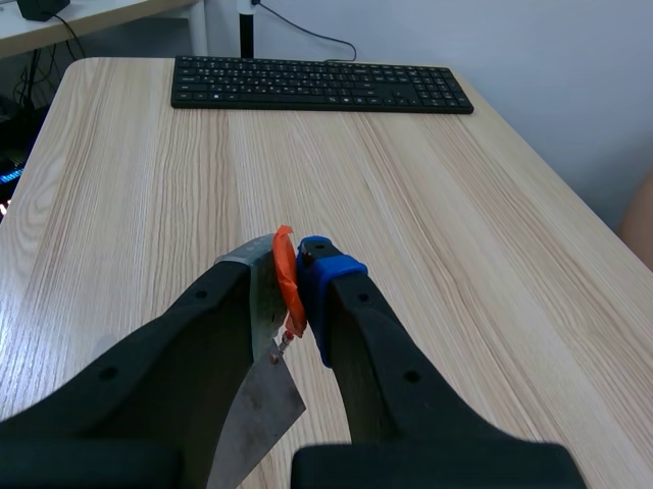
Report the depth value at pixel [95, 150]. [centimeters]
42.0 centimeters.
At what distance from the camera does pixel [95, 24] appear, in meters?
0.655 meters.
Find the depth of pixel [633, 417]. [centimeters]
28.7 centimeters.
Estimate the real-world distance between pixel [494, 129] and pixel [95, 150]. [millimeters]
498 millimeters.
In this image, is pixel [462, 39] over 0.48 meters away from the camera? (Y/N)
Y.
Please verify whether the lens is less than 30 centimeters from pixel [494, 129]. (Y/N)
N.
